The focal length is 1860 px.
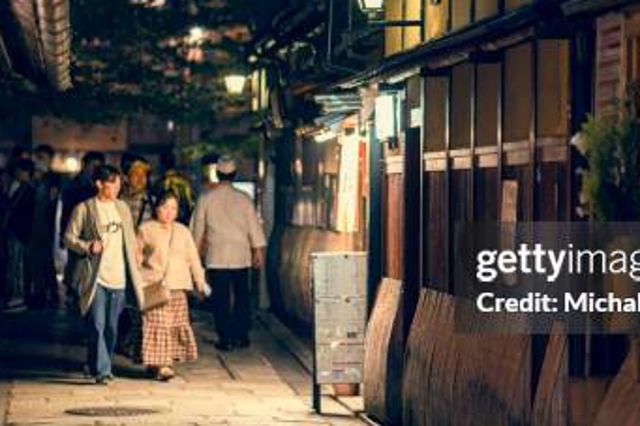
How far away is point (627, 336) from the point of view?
12729mm

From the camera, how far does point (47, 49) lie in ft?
46.9

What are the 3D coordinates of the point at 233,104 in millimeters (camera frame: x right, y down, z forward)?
(-2232, -2814, 48007)

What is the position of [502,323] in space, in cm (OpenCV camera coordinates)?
(146, 89, 1491)

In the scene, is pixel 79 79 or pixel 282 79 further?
pixel 79 79

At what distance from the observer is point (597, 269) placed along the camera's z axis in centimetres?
1258

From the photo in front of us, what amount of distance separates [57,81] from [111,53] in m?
31.0

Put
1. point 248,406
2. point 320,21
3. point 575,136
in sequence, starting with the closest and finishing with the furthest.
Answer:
point 575,136
point 248,406
point 320,21

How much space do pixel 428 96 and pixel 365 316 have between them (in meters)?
3.06

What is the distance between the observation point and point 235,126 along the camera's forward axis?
5074 cm

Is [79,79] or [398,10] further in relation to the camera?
[79,79]

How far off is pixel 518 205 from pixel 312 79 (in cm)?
1473

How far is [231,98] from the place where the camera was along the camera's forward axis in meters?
47.8

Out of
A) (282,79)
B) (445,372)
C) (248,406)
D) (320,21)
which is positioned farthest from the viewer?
(282,79)

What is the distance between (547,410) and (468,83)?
16.1 feet

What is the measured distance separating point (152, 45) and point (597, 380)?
119ft

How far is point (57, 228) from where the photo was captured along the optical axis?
3117cm

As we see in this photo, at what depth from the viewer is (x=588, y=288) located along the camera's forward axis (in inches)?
512

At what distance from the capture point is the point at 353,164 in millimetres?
25425

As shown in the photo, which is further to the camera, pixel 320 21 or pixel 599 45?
pixel 320 21

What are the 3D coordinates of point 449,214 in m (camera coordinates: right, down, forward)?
(1.23, 0.02, 17.70)

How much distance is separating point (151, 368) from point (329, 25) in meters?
5.18

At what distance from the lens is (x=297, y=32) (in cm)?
3202
